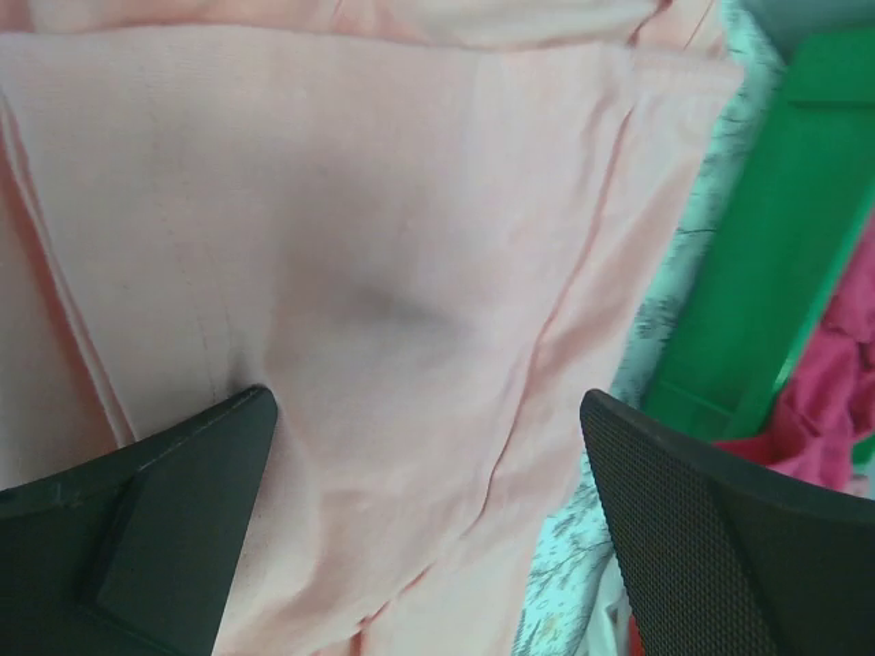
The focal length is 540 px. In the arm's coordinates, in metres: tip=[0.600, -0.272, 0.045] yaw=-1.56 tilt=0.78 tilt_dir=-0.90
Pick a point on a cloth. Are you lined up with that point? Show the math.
Cloth: at (223, 226)
Spot straight below the gripper: (380, 369)
Gap right in the picture ≈ -0.039 m
Gap up in the picture ≈ 0.049 m
Picture right, in the arm's axes = (cos(yaw), sin(yaw)) = (cos(-1.56), sin(-1.56)) = (0.011, -1.000)
Picture up, in the arm's axes = (-sin(yaw), cos(yaw)) = (1.000, 0.011)
Move = gap right * picture right + gap up * picture up = -0.039 * (0.011, -1.000) + 0.049 * (1.000, 0.011) = (0.049, 0.040) m
New position = tip + move = (0.600, -0.272) + (0.049, 0.040) = (0.649, -0.232) m
Distance to move = sqrt(0.049^2 + 0.040^2) = 0.063 m
Lined up (within 0.02 m)? 0.063 >= 0.02, so no
